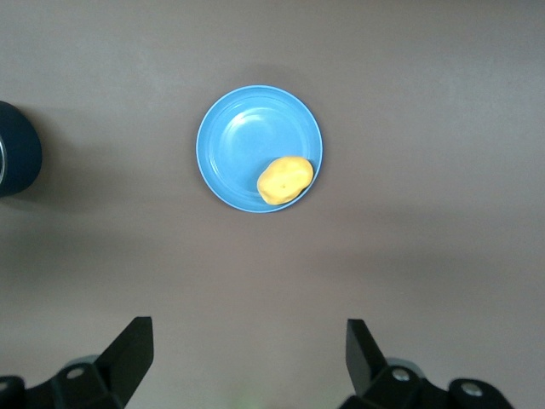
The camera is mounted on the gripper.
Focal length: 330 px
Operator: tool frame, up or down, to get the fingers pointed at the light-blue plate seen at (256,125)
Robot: up
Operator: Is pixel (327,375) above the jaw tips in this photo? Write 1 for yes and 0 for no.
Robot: 0
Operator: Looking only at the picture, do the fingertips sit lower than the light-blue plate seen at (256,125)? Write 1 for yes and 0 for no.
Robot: 1
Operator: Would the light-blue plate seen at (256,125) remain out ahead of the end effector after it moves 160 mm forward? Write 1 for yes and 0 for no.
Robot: 1
